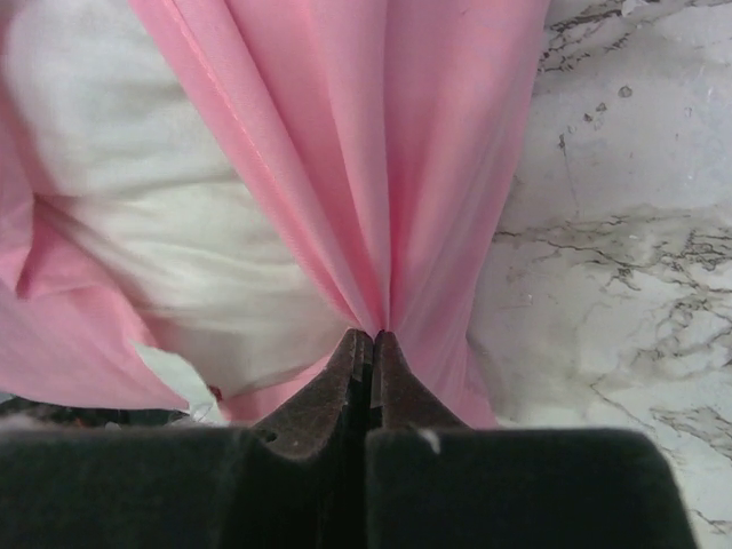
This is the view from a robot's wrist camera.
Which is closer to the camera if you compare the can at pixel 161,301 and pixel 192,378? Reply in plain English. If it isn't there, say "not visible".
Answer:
not visible
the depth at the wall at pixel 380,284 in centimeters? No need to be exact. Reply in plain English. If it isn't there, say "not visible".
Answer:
not visible
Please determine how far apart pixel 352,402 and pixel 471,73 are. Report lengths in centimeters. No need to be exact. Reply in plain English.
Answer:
Estimated: 11cm.
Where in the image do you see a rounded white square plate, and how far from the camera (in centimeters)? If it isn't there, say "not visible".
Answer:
not visible
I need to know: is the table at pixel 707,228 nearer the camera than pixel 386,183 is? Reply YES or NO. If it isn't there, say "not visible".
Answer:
NO
